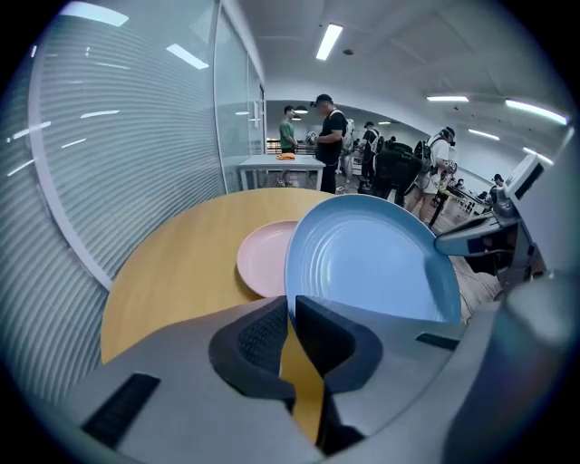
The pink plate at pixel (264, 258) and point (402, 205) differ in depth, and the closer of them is the pink plate at pixel (264, 258).
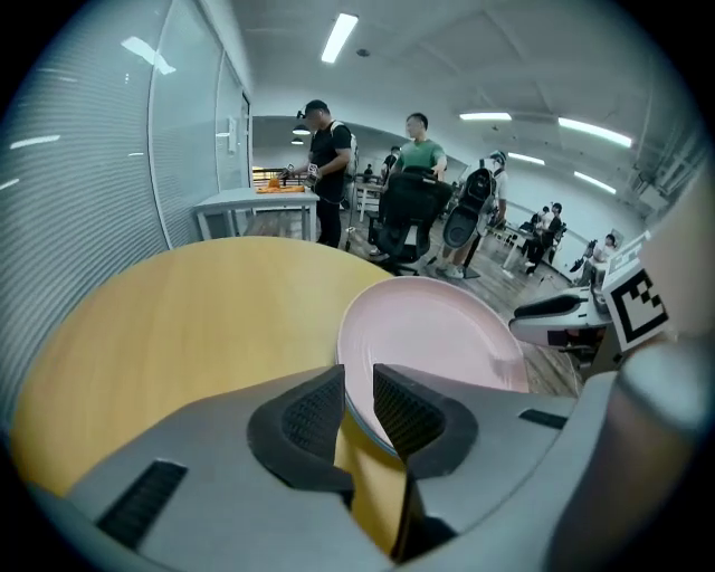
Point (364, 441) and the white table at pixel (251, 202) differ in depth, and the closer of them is point (364, 441).
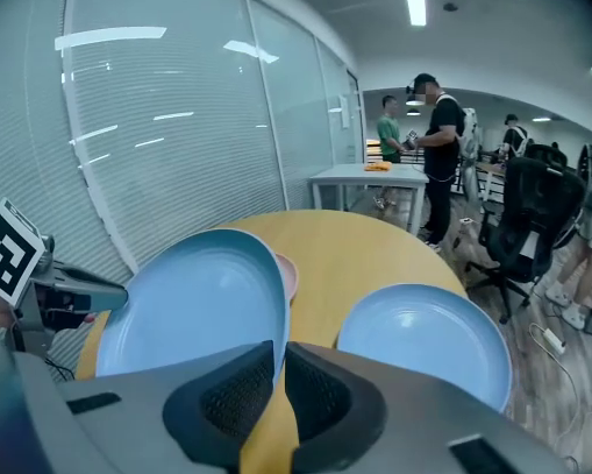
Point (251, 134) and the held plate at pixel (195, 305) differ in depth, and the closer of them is the held plate at pixel (195, 305).
